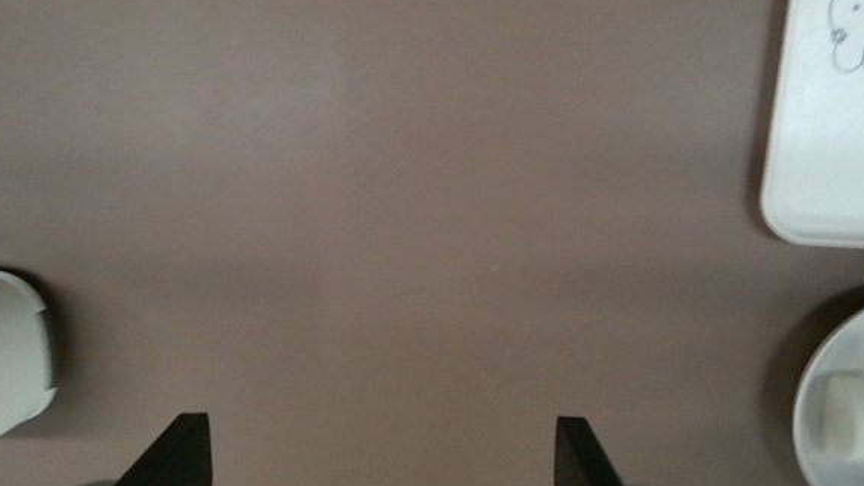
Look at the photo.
[request] What three-part shift, in the hand's frame, reaches the tray near (x=839, y=132) in centimetres? Number only. Positive means right and up and forward.
[reply] (30.9, 10.9, 26.1)
